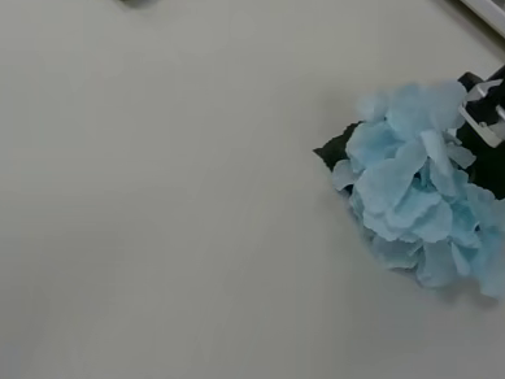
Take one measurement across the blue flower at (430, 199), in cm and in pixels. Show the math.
Physical size ≈ 16.5 cm
Endpoints: (377, 94), (470, 276)
Apparent size = √((470 - 377)² + (276 - 94)²) = 204 px
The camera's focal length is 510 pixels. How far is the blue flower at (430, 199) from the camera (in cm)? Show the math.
Distance = focal length · physical size / apparent size = 510 · 16.5 / 204 = 41.2 cm
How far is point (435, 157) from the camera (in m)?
0.38
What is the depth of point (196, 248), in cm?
34.2
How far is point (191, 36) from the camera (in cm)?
46.6
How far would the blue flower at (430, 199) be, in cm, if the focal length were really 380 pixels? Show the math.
Distance = focal length · physical size / apparent size = 380 · 16.5 / 204 = 30.7 cm
